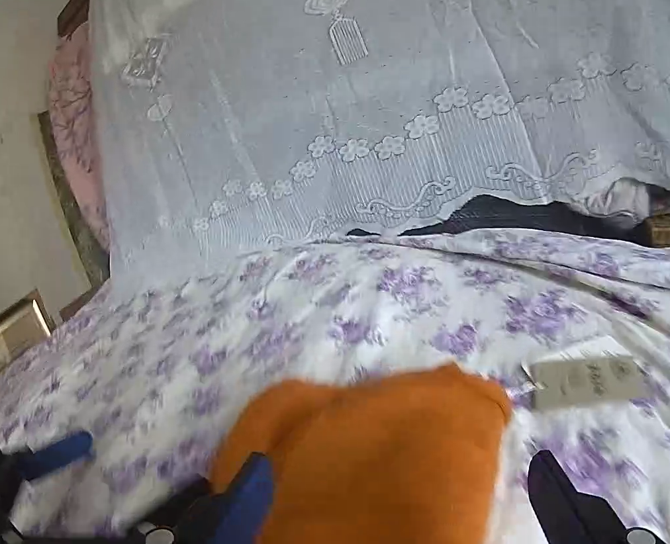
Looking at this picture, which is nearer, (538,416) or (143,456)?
(538,416)

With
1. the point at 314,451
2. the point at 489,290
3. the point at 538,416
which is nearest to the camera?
the point at 314,451

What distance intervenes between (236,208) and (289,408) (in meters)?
0.629

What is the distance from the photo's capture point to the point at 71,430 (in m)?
0.387

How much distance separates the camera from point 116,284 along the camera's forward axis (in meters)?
0.922

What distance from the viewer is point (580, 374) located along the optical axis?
0.248 metres

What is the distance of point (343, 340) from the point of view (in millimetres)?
376

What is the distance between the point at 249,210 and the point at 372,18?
1.408ft

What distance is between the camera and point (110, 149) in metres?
0.906

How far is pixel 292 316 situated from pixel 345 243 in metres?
0.194

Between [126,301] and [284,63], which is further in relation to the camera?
[126,301]

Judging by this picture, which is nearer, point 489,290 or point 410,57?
point 489,290

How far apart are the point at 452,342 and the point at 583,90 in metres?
0.398

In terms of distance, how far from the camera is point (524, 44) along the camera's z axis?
46.4cm

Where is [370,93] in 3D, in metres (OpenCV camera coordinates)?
(0.046, -0.288, 0.610)

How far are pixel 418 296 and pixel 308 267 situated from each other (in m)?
0.197

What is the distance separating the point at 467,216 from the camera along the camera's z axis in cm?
60.7

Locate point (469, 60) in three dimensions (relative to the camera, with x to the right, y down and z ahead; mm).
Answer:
(177, -319, 519)

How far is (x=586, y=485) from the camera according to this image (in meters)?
0.169

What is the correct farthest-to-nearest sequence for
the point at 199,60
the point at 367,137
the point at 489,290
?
the point at 199,60, the point at 367,137, the point at 489,290

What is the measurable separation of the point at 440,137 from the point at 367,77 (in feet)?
0.511

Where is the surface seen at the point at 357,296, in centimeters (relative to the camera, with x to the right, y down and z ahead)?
(2.5, 2.7, 45.0)

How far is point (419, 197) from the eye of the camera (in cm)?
63.9
